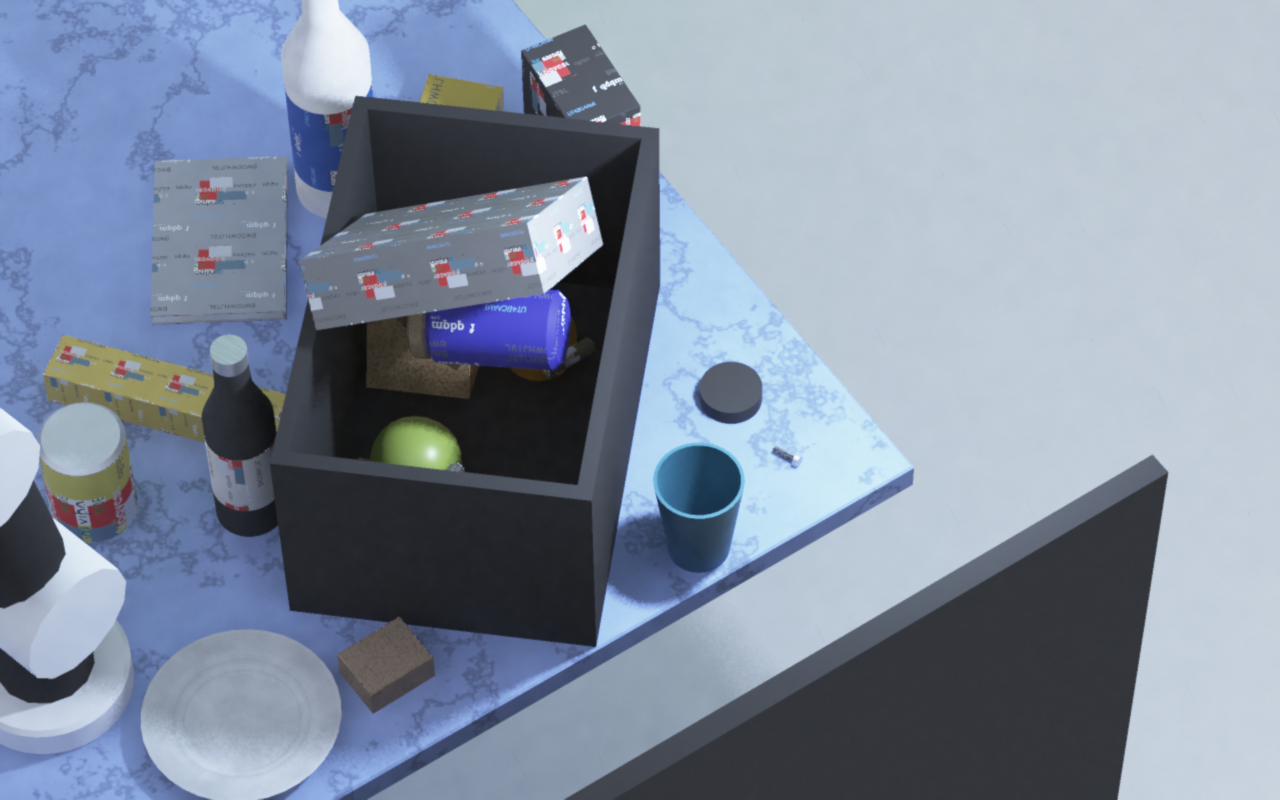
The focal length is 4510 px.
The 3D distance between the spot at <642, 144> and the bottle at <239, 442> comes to 0.42 metres.
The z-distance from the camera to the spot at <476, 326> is 3.70 metres.
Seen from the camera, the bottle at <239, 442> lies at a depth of 3.71 metres.
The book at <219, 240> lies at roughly 3.99 metres from the camera.
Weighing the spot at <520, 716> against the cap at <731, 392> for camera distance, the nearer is the cap at <731, 392>.
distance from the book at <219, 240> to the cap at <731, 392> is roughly 0.48 metres
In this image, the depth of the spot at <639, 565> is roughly 3.80 metres.
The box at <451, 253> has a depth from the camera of 3.60 metres.
